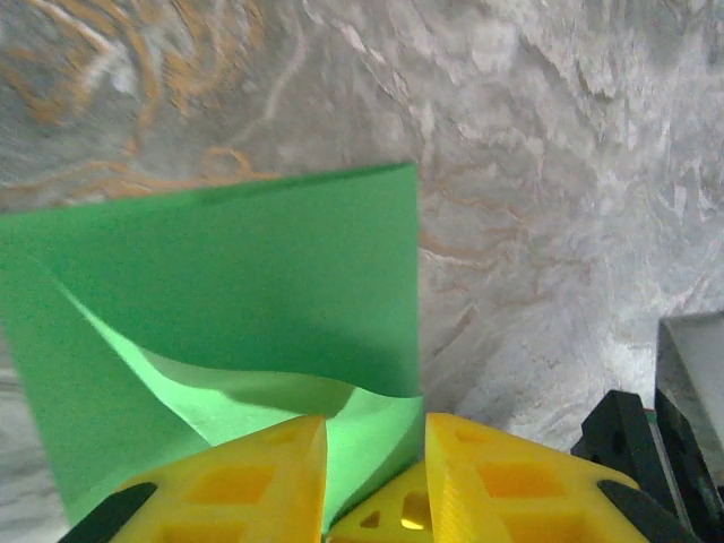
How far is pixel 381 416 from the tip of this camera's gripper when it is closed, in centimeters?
4.2

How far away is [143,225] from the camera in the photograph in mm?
81

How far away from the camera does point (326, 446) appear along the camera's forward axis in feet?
0.306

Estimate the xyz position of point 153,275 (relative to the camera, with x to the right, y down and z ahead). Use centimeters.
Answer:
(-4.1, 0.1, 8.4)

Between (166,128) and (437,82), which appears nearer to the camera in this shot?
(166,128)

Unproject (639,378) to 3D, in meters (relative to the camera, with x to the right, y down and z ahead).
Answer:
(0.202, 0.079, 0.327)

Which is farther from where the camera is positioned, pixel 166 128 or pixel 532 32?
pixel 532 32

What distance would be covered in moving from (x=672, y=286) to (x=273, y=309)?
0.340 meters

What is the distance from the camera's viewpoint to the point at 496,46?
0.136 meters

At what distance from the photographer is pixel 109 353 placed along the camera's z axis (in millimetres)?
82

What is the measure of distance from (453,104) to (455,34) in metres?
0.019

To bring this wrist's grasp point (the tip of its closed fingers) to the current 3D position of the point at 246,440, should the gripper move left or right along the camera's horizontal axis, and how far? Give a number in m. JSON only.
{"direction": "left", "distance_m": 0.023}

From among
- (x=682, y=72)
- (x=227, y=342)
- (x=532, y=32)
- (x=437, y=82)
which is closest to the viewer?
(x=227, y=342)

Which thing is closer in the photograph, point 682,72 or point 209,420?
point 209,420

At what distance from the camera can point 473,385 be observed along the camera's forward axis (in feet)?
0.562

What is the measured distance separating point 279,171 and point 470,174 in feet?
0.225

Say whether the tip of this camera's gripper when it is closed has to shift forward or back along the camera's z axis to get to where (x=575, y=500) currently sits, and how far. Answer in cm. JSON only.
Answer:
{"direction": "back", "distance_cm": 3.4}

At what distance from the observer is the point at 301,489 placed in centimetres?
6.7

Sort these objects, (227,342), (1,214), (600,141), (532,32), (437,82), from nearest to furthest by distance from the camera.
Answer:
(1,214), (227,342), (437,82), (532,32), (600,141)

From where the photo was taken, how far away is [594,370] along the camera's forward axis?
0.258 m

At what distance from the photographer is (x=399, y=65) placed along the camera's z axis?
0.370 feet

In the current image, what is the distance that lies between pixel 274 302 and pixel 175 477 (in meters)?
0.045

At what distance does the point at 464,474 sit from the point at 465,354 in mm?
100

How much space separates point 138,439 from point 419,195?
0.301 feet

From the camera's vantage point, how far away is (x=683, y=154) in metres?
0.280

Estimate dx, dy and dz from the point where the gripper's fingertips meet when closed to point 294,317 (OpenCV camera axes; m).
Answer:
(-0.019, -0.024, 0.015)

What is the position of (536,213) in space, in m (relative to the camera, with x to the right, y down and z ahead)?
(0.066, -0.023, 0.174)
